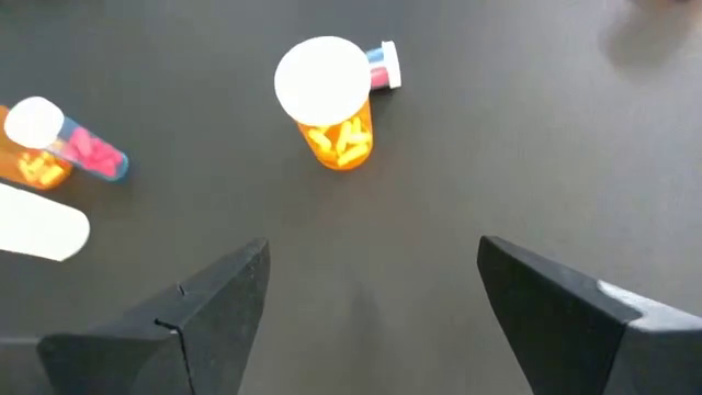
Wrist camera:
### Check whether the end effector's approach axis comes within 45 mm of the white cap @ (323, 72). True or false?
False.

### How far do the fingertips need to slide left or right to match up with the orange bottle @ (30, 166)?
Left 230 mm.

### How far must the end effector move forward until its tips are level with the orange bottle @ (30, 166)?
138 mm.

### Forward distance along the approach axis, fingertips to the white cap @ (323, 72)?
81 mm.

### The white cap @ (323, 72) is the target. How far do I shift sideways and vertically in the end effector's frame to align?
Left 23 mm, then up 51 mm.

